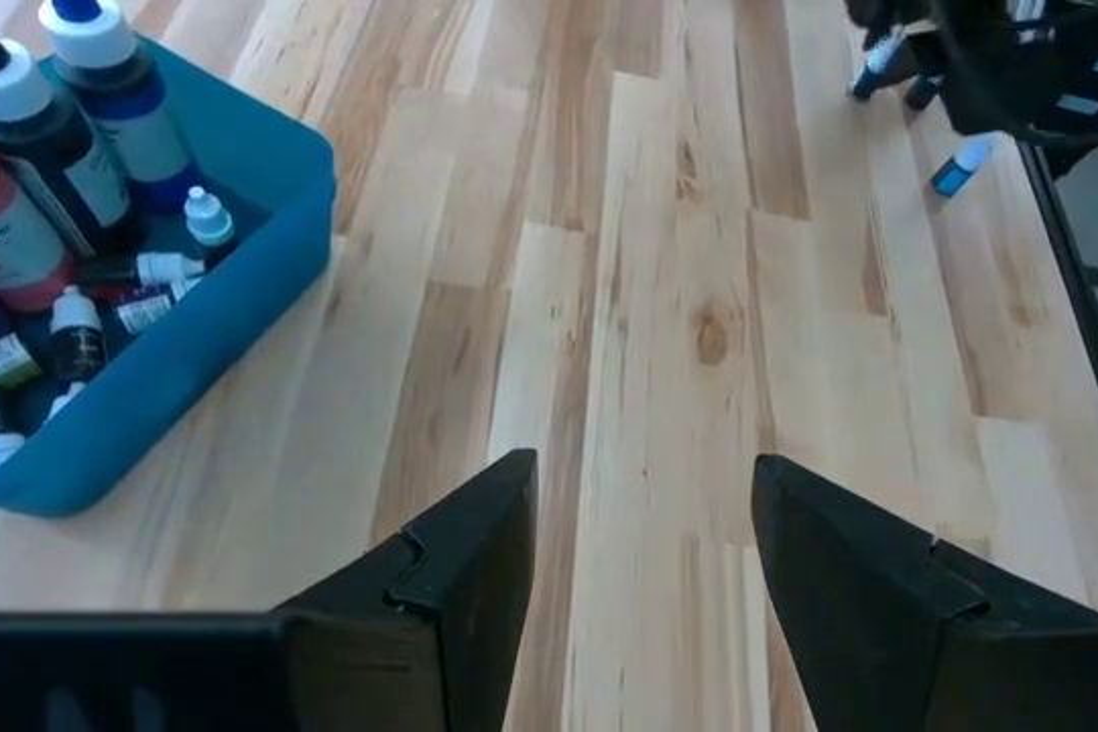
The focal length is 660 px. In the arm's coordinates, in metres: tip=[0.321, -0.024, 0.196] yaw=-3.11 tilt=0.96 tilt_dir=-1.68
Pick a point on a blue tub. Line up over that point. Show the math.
Blue tub: at (251, 267)
Where the gripper would land: (532, 682)
Gap right in the picture: about -0.132 m
Gap up in the picture: about 0.141 m
Picture right, in the arm's axes = (cos(yaw), sin(yaw)) = (cos(-3.11), sin(-3.11)) = (-1.000, -0.032)
Picture up, in the arm's axes = (-sin(yaw), cos(yaw)) = (0.032, -1.000)
Move = gap right * picture right + gap up * picture up = -0.132 * (-1.000, -0.032) + 0.141 * (0.032, -1.000) = (0.137, -0.137) m
New position = tip + move = (0.321, -0.024) + (0.137, -0.137) = (0.458, -0.161) m
Length of the move = sqrt(0.137^2 + (-0.137)^2) = 0.194 m
Lined up to begin with (within 0.02 m)? 0.194 >= 0.02, so no
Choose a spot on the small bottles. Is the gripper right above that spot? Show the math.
Small bottles: at (72, 143)
Where the gripper would land: (532, 682)
Gap right in the picture: about -0.205 m
Gap up in the picture: about 0.176 m
Picture right, in the arm's axes = (cos(yaw), sin(yaw)) = (cos(-3.11), sin(-3.11)) = (-1.000, -0.032)
Picture up, in the arm's axes = (-sin(yaw), cos(yaw)) = (0.032, -1.000)
Move = gap right * picture right + gap up * picture up = -0.205 * (-1.000, -0.032) + 0.176 * (0.032, -1.000) = (0.211, -0.169) m
New position = tip + move = (0.321, -0.024) + (0.211, -0.169) = (0.532, -0.193) m
Length of the move = sqrt(0.211^2 + (-0.169)^2) = 0.270 m
Lined up (within 0.02 m)? 0.270 >= 0.02, so no
